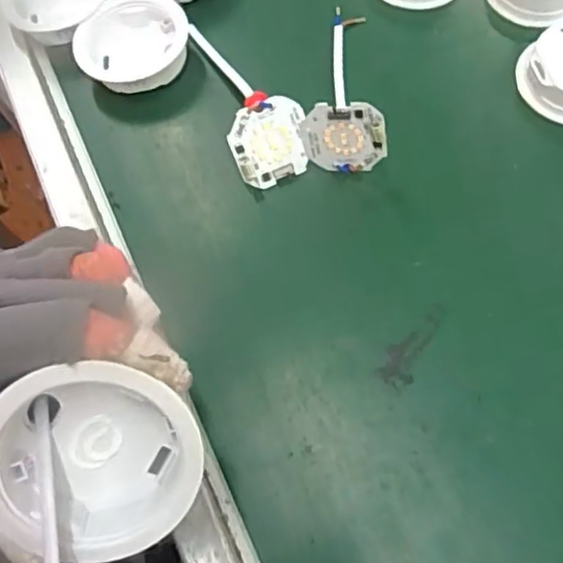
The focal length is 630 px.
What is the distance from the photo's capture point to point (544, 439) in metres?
0.312

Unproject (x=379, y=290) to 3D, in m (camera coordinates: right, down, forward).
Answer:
(0.056, 0.005, 0.351)

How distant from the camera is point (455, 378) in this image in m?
0.328

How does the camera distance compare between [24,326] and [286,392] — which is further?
[286,392]

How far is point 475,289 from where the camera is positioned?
1.134 ft

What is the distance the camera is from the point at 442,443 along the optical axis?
0.317 m

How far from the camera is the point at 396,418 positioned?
32.3cm

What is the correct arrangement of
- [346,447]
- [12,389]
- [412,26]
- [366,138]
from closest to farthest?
[12,389] → [346,447] → [366,138] → [412,26]

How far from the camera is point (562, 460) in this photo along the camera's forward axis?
12.06 inches

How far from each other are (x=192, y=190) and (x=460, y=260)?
0.164 meters

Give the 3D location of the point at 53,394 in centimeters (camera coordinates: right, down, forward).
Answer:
(-8.0, 4.0, 23.3)

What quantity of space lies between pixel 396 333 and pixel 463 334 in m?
0.036

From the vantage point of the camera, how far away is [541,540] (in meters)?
0.292

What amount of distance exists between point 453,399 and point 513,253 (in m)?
0.093

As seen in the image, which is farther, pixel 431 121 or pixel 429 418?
pixel 431 121

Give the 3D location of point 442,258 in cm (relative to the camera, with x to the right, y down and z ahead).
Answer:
(9.3, -1.3, 35.5)

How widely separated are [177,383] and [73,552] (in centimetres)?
6.8

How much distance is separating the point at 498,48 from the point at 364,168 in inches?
5.30

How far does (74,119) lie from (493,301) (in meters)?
0.286

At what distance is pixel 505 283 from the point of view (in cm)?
34.6

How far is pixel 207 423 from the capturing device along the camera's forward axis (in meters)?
0.329

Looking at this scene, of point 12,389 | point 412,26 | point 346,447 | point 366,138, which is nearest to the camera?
point 12,389
